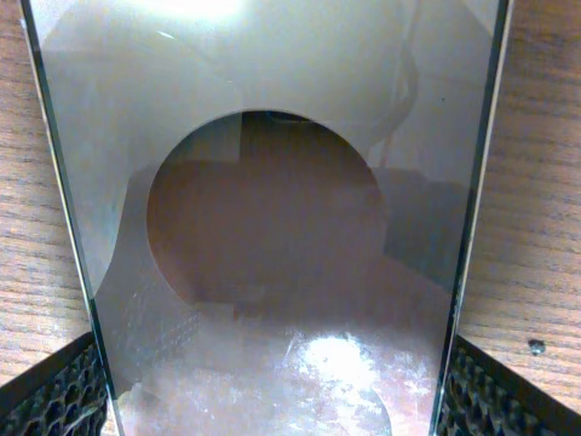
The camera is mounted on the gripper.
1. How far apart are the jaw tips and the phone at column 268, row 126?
2.2 inches
